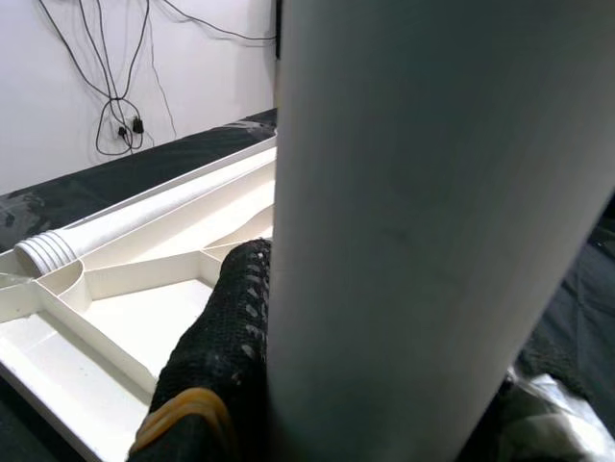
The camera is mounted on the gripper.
the surface at (48, 240) range from camera: 32 centimeters
which farther the surface at (73, 254) or the surface at (244, 349): The surface at (73, 254)
the surface at (78, 191) farther than the surface at (469, 437) by: 41 centimeters
shallower of the surface at (104, 190) and the surface at (67, 242): The surface at (67, 242)
3D dist the surface at (73, 254) to the surface at (244, 349): 32 centimeters
